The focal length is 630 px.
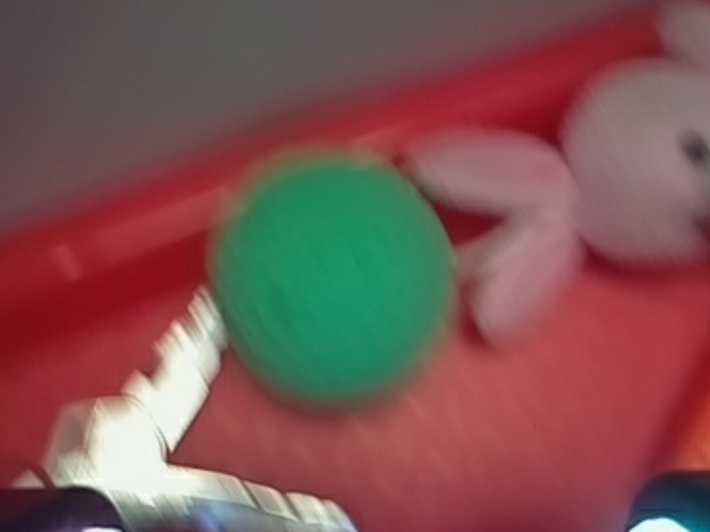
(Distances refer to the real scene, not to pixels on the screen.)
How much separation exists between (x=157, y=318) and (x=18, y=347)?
0.092 ft

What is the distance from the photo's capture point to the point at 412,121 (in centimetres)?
13.1

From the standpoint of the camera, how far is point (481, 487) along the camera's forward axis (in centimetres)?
12.4

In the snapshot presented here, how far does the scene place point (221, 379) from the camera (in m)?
0.13

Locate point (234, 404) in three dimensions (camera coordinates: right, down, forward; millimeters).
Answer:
(-24, 28, 126)

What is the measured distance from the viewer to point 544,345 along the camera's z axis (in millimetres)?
133

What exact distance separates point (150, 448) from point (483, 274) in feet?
0.24

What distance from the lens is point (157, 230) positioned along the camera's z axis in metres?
0.12

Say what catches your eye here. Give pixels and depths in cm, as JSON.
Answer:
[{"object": "bunny", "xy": [703, 152], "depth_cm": 11.3}, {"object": "green ball", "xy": [332, 278], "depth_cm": 10.8}]

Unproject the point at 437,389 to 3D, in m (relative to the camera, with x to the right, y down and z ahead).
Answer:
(0.017, 0.025, 0.130)

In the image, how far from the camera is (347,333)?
107 mm

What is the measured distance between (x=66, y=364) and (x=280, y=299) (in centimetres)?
5.1

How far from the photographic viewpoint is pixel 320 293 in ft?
0.35

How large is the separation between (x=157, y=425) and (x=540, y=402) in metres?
0.08

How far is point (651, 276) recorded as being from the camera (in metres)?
0.14
